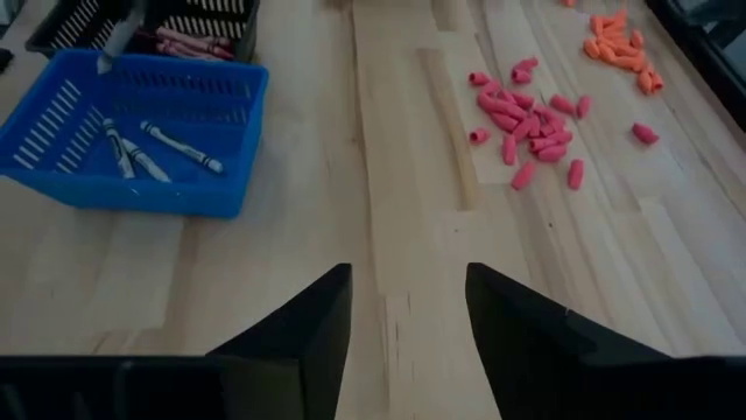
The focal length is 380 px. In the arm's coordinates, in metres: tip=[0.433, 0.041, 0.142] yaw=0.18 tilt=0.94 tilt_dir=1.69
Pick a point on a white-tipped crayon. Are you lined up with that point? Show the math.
White-tipped crayon: pixel (205, 161)
Where the gripper would land if lowered vertically: (374, 372)
Gap right in the image ≈ -0.134 m
Gap up in the image ≈ 0.147 m
Image right, in the arm's axes = (cos(yaw), sin(yaw)) = (cos(0.18), sin(0.18)) = (0.984, 0.179)
Image up, in the arm's axes = (-sin(yaw), cos(yaw)) = (-0.179, 0.984)
Move = gap right × image right + gap up × image up = -0.134 × (0.984, 0.179) + 0.147 × (-0.179, 0.984) = (-0.158, 0.121) m
New position = tip + move = (0.433, 0.041) + (-0.158, 0.121) = (0.275, 0.162) m
Length of the move = √((-0.158)² + 0.121²) = 0.199 m
Lined up (within 0.02 m)? 0.199 ≥ 0.02, so no
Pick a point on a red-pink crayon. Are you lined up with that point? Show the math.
Red-pink crayon: pixel (521, 179)
Where the gripper would land if lowered vertically: (374, 372)
Gap right in the image ≈ 0.122 m
Gap up in the image ≈ 0.153 m
Image right, in the arm's axes = (cos(yaw), sin(yaw)) = (cos(0.18), sin(0.18)) = (0.984, 0.179)
Image up, in the arm's axes = (-sin(yaw), cos(yaw)) = (-0.179, 0.984)
Move = gap right × image right + gap up × image up = 0.122 × (0.984, 0.179) + 0.153 × (-0.179, 0.984) = (0.093, 0.172) m
New position = tip + move = (0.433, 0.041) + (0.093, 0.172) = (0.526, 0.213) m
Length of the move = √(0.093² + 0.172²) = 0.196 m
Lined up (within 0.02 m)? 0.196 ≥ 0.02, so no
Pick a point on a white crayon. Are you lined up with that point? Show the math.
White crayon: pixel (120, 153)
Where the gripper would land if lowered vertically: (374, 372)
Gap right in the image ≈ -0.198 m
Gap up in the image ≈ 0.151 m
Image right, in the arm's axes = (cos(yaw), sin(yaw)) = (cos(0.18), sin(0.18)) = (0.984, 0.179)
Image up, in the arm's axes = (-sin(yaw), cos(yaw)) = (-0.179, 0.984)
Move = gap right × image right + gap up × image up = -0.198 × (0.984, 0.179) + 0.151 × (-0.179, 0.984) = (-0.222, 0.113) m
New position = tip + move = (0.433, 0.041) + (-0.222, 0.113) = (0.211, 0.154) m
Length of the move = √((-0.222)² + 0.113²) = 0.249 m
Lined up (within 0.02 m)? 0.249 ≥ 0.02, so no
